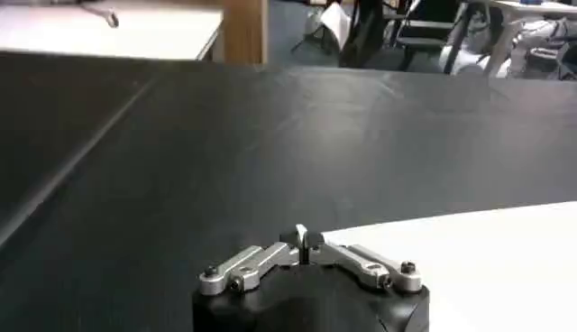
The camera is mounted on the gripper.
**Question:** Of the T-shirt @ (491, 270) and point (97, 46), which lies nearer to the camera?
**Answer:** the T-shirt @ (491, 270)

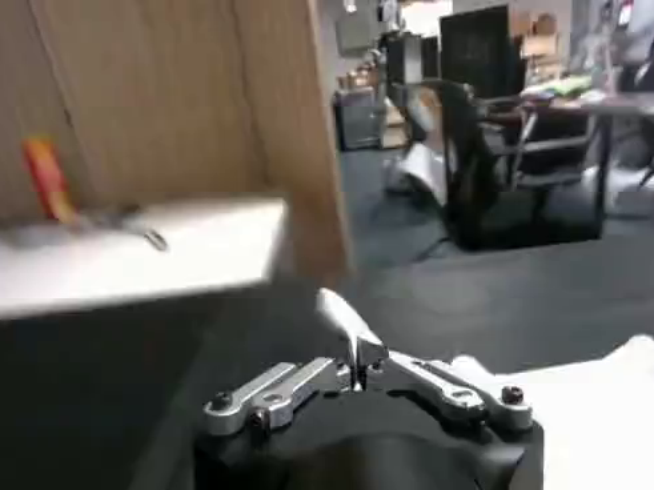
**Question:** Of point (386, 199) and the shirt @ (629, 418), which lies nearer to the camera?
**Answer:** the shirt @ (629, 418)

